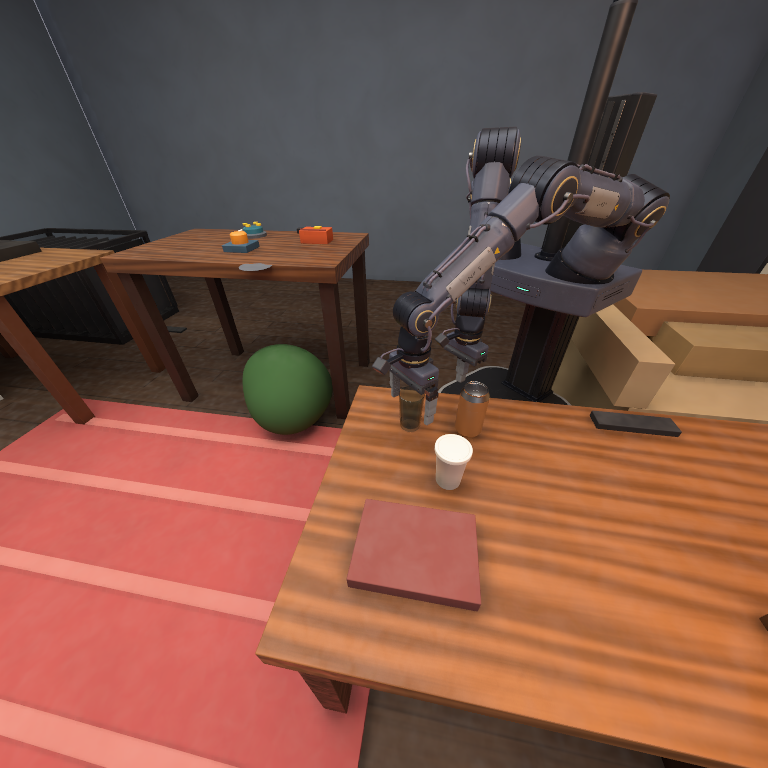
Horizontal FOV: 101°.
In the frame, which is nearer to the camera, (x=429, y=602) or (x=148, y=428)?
(x=429, y=602)

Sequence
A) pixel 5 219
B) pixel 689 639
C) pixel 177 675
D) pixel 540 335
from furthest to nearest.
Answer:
1. pixel 5 219
2. pixel 540 335
3. pixel 177 675
4. pixel 689 639

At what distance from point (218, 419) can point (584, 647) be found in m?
1.632

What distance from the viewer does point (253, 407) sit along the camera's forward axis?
137.1cm

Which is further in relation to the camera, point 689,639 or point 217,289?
point 217,289

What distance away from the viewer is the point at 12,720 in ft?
2.468

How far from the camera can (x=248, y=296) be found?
3.025 metres

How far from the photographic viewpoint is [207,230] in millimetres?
1704

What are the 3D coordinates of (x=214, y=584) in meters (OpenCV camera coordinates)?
(-0.537, 0.635, 0.989)

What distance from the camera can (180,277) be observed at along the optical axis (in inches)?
138.10

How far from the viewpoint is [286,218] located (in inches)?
124.48

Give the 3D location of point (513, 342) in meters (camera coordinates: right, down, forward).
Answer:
(0.935, -0.300, 2.255)

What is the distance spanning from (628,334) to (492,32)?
8.373 ft

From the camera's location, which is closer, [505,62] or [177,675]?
[177,675]

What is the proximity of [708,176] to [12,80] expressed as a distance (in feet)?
16.909

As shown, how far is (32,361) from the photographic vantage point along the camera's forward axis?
135.3cm

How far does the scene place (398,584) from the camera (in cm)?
46.7

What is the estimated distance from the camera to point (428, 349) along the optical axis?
0.606 meters

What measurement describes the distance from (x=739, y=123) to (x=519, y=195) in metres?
2.981

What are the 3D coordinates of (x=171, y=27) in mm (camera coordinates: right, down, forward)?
(-1673, -2807, 2458)

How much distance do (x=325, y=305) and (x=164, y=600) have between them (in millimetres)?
1113

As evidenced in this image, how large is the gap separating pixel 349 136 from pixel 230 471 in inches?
112.51

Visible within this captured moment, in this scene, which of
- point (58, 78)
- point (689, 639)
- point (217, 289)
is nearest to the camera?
point (689, 639)
